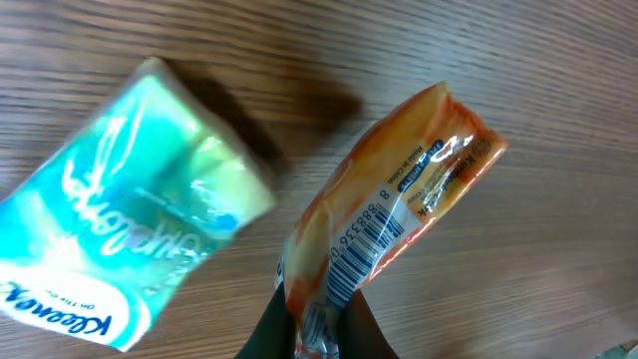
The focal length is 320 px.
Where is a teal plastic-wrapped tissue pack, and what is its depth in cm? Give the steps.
Location: (130, 234)
Edge pixels: (52, 156), (180, 283)
Span in the image = √((180 - 52)² + (283 - 156)²) = 180 px
True span ≈ 4.7 cm
Distance from the camera = focal length × true span / span in the image = 320 × 4.7 / 180 = 8.4 cm
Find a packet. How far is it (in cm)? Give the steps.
Location: (400, 215)
Edge pixels: (294, 316), (463, 106)
Span in the image = √((463 - 294)² + (316 - 106)²) = 270 px
True span ≈ 6.2 cm
Distance from the camera = focal length × true span / span in the image = 320 × 6.2 / 270 = 7.3 cm
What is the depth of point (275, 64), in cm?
10.5
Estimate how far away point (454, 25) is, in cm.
12.0
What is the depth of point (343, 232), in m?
0.074
